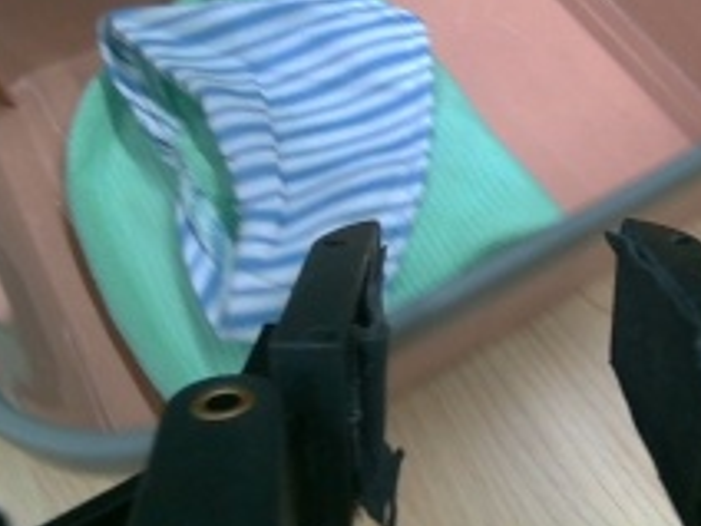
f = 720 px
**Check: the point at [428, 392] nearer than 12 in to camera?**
yes

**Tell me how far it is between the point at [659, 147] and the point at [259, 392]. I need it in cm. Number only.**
24.2

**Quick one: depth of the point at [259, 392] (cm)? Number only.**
7.2

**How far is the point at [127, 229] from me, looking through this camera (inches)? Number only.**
9.6

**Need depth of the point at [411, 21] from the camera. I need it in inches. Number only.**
10.0

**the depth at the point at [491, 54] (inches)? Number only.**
11.4

